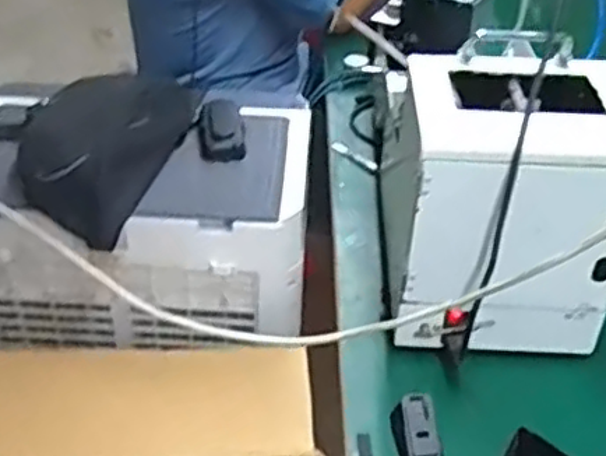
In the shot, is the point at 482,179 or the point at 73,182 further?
the point at 73,182

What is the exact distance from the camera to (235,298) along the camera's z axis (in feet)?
3.175

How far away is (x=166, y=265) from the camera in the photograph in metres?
0.929

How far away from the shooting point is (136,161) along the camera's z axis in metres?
0.894

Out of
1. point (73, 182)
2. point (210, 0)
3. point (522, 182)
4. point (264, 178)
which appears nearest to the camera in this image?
point (522, 182)

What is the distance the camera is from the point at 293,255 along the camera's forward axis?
0.932 meters

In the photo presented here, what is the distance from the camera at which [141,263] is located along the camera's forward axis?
931 mm

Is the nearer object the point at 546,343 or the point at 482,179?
the point at 482,179

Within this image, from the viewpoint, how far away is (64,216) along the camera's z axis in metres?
0.862

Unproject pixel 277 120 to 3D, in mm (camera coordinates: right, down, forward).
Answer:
(-34, -140, 1038)

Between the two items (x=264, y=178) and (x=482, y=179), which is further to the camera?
(x=264, y=178)

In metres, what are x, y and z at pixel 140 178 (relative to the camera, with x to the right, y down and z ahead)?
(-0.183, -0.056, 0.890)

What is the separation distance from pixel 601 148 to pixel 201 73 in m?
1.021

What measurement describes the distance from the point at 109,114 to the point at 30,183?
0.126 metres

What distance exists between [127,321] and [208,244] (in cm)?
17.6

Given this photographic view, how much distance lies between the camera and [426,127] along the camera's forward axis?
76.7 centimetres

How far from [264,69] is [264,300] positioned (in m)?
0.807

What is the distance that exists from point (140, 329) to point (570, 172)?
1.807 feet

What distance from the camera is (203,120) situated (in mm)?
1002

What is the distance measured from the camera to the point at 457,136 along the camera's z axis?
765mm

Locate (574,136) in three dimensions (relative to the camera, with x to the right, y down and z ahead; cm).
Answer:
(25.7, -8.7, 75.6)

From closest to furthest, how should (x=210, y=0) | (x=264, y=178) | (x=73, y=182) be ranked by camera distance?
(x=73, y=182)
(x=264, y=178)
(x=210, y=0)

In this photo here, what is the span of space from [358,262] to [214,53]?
2.340ft
